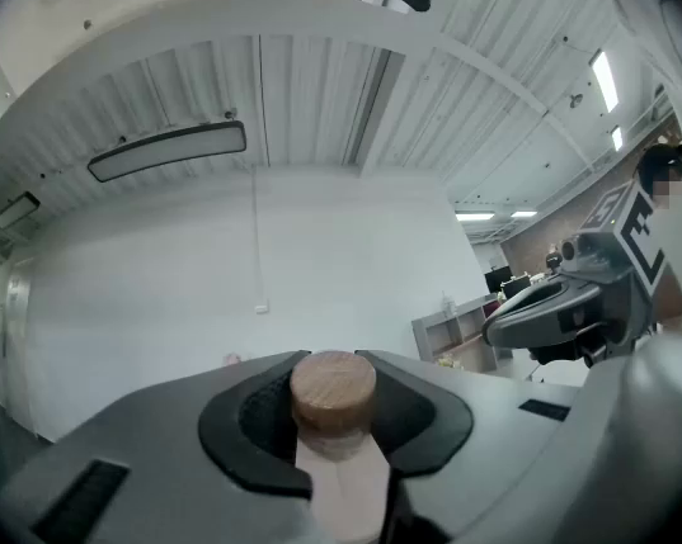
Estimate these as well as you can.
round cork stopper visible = Yep.
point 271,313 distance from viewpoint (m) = 1.20
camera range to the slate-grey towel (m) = No slate-grey towel visible.
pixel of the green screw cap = Not in the image.
